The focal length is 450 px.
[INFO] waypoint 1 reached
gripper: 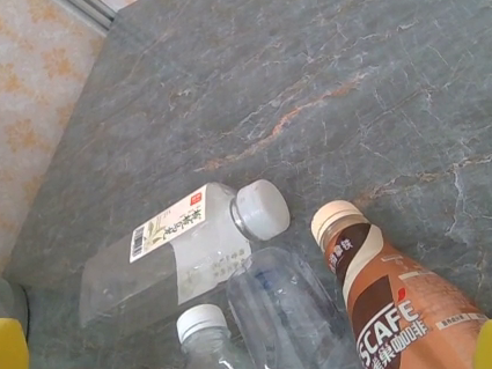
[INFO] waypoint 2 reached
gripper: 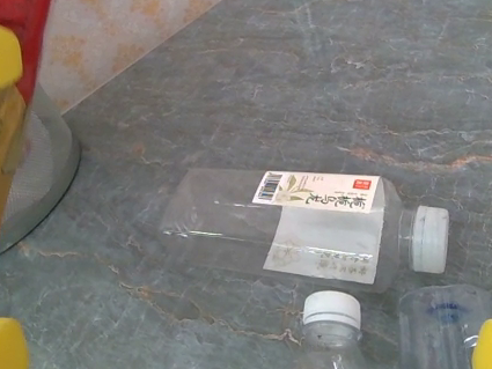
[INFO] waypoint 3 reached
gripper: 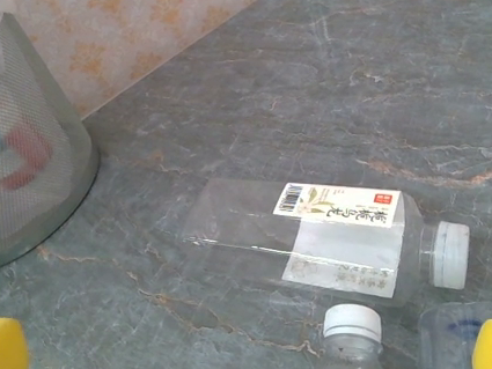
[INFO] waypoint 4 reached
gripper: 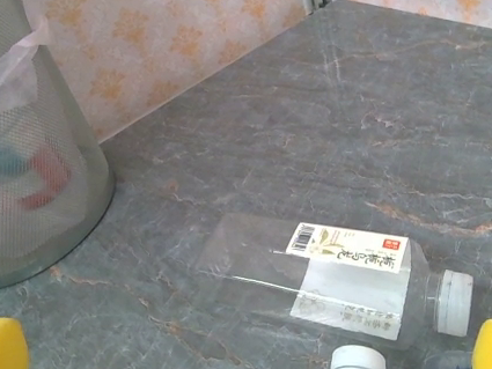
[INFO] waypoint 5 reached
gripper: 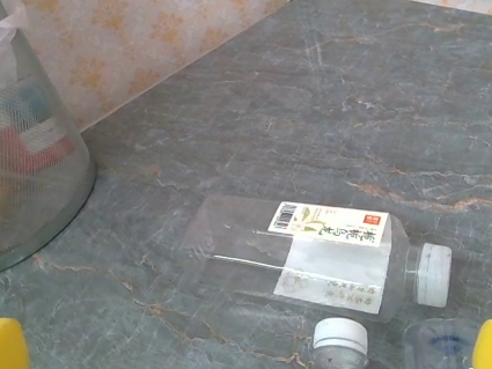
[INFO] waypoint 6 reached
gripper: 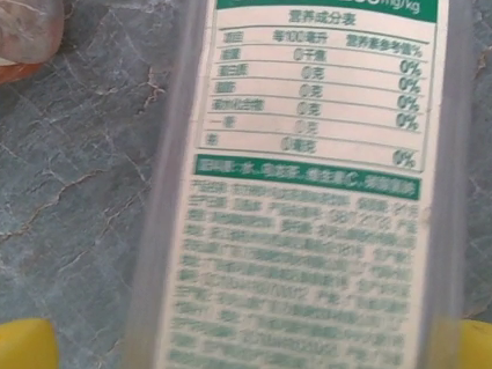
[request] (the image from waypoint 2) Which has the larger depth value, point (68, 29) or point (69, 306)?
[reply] Point (68, 29)
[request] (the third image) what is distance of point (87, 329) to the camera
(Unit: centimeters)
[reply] 36.6 centimetres
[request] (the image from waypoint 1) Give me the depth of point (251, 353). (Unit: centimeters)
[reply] 25.8 centimetres
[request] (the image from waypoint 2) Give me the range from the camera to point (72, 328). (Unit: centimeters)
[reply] 35.8 centimetres
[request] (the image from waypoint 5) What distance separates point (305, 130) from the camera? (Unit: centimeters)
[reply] 48.5 centimetres
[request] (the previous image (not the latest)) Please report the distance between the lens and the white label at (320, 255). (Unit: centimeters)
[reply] 31.7 centimetres
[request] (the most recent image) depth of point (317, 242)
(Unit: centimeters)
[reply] 6.9 centimetres
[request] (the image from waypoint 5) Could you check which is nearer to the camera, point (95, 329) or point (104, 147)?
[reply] Point (95, 329)
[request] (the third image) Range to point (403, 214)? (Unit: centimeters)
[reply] 28.6 centimetres
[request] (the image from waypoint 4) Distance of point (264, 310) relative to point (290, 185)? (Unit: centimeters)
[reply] 14.0 centimetres
